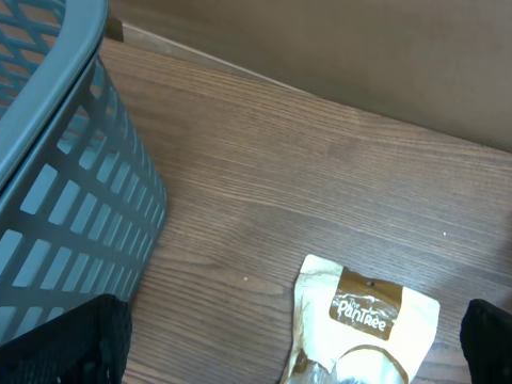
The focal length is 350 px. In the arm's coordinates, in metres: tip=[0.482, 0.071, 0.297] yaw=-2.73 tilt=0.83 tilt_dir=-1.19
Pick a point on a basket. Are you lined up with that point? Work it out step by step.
Basket: pixel (58, 191)
Spot straight below the gripper: (281, 326)
Error right in the picture ≈ -0.124 m
Error up in the picture ≈ 0.064 m
Picture right, in the arm's axes = (cos(yaw), sin(yaw)) = (cos(-2.73), sin(-2.73)) = (-0.916, -0.400)
Picture up, in the arm's axes = (-sin(yaw), cos(yaw)) = (0.400, -0.916)
Move = error right · picture right + error up · picture up = -0.124 · (-0.916, -0.400) + 0.064 · (0.400, -0.916) = (0.139, -0.009) m
Target = tip + move = (0.482, 0.071) + (0.139, -0.009) = (0.621, 0.062) m
Distance to move = √(0.139² + (-0.009)²) = 0.139 m
Lined up (within 0.02 m)? 0.139 ≥ 0.02, so no
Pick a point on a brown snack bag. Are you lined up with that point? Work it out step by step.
Brown snack bag: pixel (366, 320)
Spot straight below the gripper: (281, 326)
Error right in the picture ≈ 0.087 m
Error up in the picture ≈ 0.005 m
Picture right, in the arm's axes = (cos(yaw), sin(yaw)) = (cos(-2.73), sin(-2.73)) = (-0.916, -0.400)
Picture up, in the arm's axes = (-sin(yaw), cos(yaw)) = (0.400, -0.916)
Move = error right · picture right + error up · picture up = 0.087 · (-0.916, -0.400) + 0.005 · (0.400, -0.916) = (-0.078, -0.039) m
Target = tip + move = (0.482, 0.071) + (-0.078, -0.039) = (0.404, 0.032) m
Distance to move = √((-0.078)² + (-0.039)²) = 0.087 m
Lined up (within 0.02 m)? 0.087 ≥ 0.02, so no
